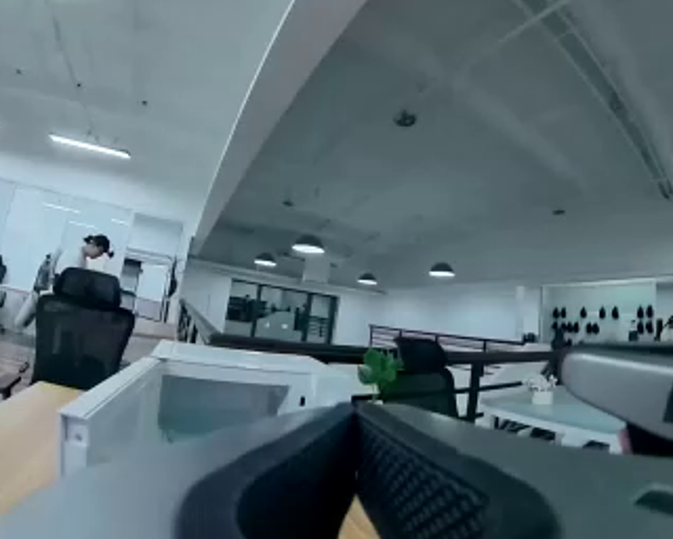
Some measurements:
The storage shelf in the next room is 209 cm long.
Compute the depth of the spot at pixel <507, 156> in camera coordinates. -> Approx. 9.7 feet.
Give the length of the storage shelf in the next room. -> 209 cm
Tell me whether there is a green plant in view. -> Yes, there is a green plant near the middle of the photo.
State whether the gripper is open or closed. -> It looks closed.
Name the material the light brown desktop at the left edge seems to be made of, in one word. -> Wood
